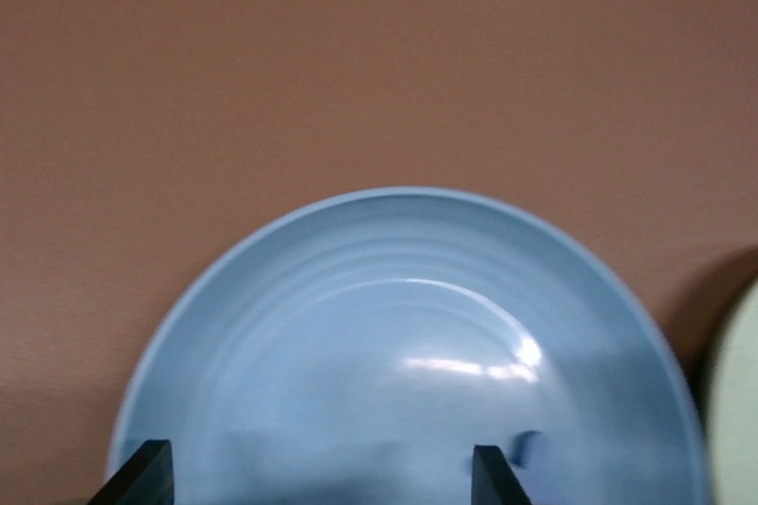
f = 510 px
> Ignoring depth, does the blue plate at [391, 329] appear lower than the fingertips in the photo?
No
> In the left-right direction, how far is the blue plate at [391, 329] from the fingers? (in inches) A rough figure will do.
Right by 1 in
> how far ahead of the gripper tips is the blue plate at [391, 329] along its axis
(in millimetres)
31 mm
